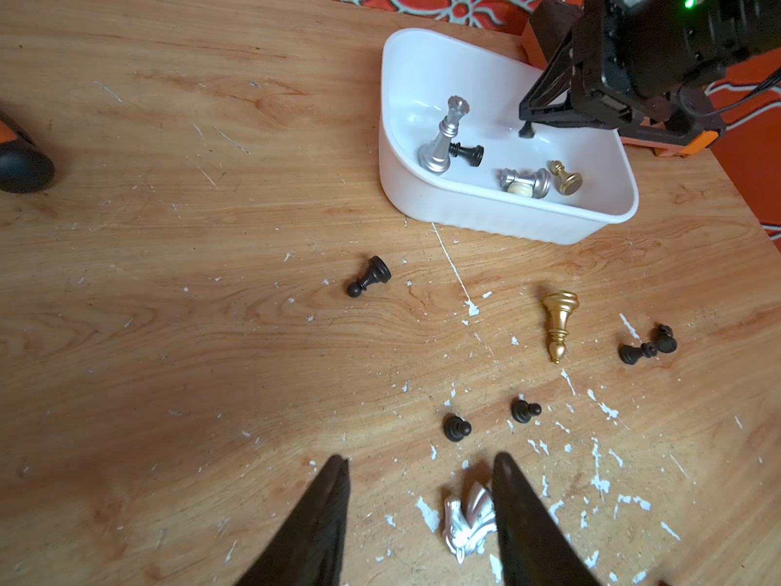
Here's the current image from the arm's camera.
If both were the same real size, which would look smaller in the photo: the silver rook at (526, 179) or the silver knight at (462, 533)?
The silver rook.
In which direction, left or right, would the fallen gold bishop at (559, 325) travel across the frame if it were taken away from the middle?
Right.
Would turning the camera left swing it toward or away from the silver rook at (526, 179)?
Away from.
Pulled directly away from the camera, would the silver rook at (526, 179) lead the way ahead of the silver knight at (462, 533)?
Yes.
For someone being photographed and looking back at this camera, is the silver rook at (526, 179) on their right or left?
Left.
